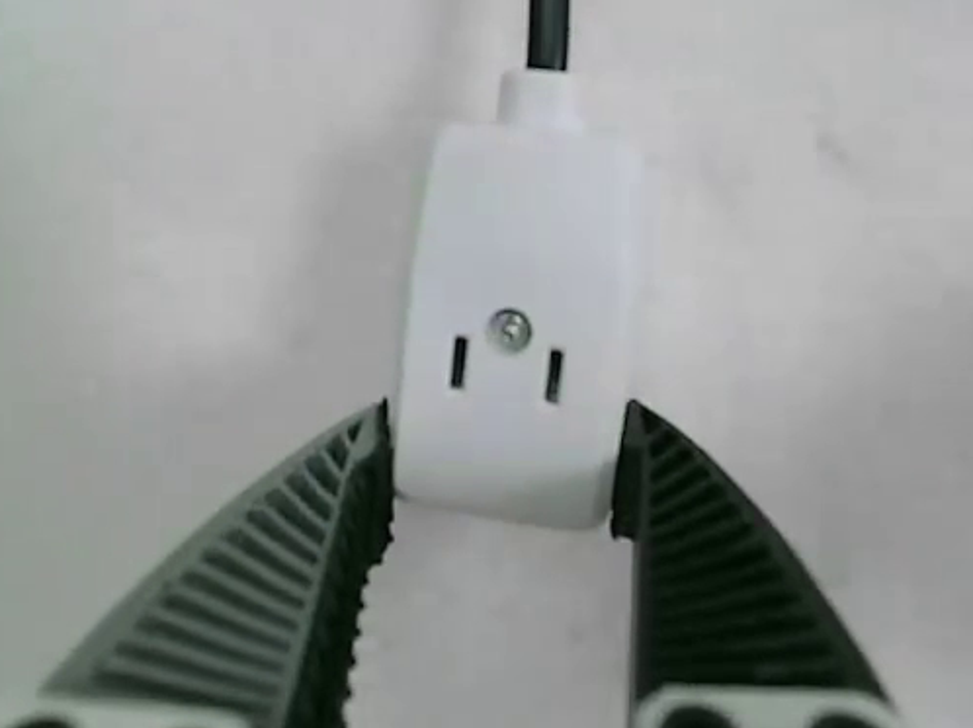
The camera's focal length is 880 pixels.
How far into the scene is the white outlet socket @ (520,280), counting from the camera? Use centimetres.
It's roughly 10.6cm from the lens.

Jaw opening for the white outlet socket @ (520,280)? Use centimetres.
Around 2.8cm, I'd say.

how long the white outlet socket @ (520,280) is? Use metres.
Somewhere around 0.056m.

